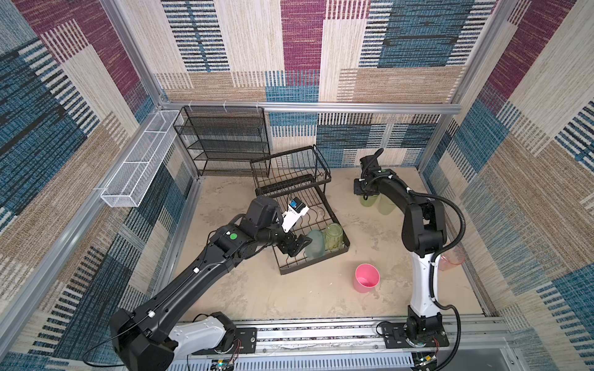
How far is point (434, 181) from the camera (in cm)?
117.1
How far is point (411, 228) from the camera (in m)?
0.601
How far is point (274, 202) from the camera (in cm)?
57.8
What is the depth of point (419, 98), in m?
0.983
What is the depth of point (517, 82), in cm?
70.8
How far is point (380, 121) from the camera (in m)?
1.068
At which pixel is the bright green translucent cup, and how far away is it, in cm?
(333, 231), 89.1 cm
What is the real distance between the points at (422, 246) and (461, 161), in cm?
57.3
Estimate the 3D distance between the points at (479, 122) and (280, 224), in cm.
81.9
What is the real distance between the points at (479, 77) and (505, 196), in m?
0.447
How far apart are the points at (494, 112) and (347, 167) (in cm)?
64.0
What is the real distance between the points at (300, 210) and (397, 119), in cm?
72.5
